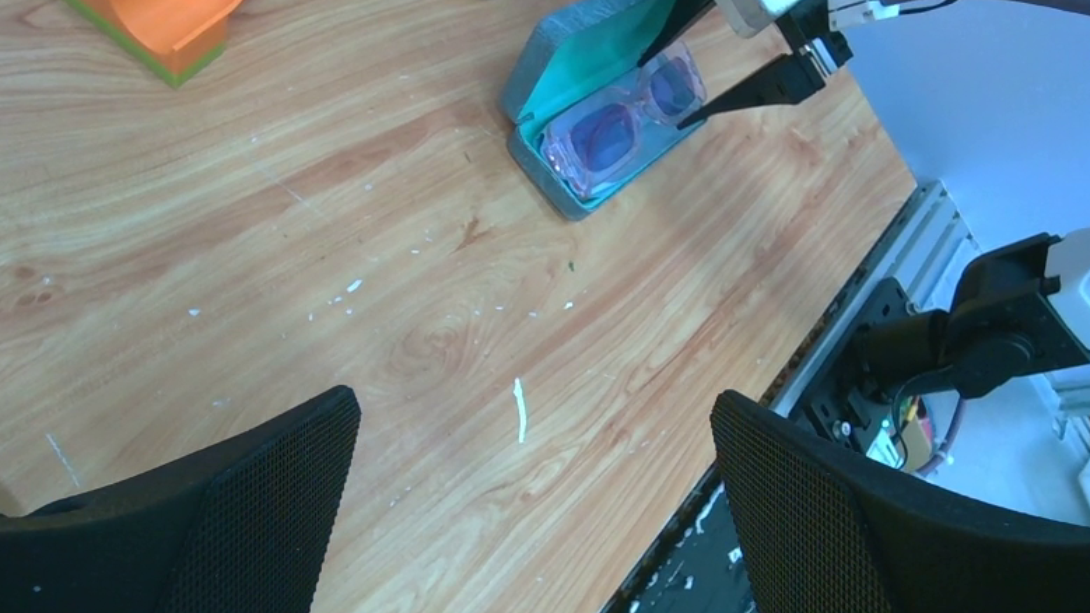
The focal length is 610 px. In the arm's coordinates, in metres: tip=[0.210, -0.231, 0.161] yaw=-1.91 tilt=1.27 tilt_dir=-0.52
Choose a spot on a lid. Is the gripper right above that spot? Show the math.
Lid: at (591, 38)
Going straight down, the gripper lands at: (365, 462)
Error right in the picture ≈ 0.076 m
Error up in the picture ≈ 0.222 m
Picture right, in the arm's axes = (cos(yaw), sin(yaw)) = (cos(-1.91), sin(-1.91)) = (-0.333, -0.943)
Picture up, in the arm's axes = (-sin(yaw), cos(yaw)) = (0.943, -0.333)
Move = error right × picture right + error up × picture up = 0.076 × (-0.333, -0.943) + 0.222 × (0.943, -0.333) = (0.184, -0.146) m
Goal = tip + move = (0.210, -0.231) + (0.184, -0.146) = (0.394, -0.377) m
Length of the move = √(0.184² + (-0.146)²) = 0.235 m
Lined up (within 0.02 m)? 0.235 ≥ 0.02, so no
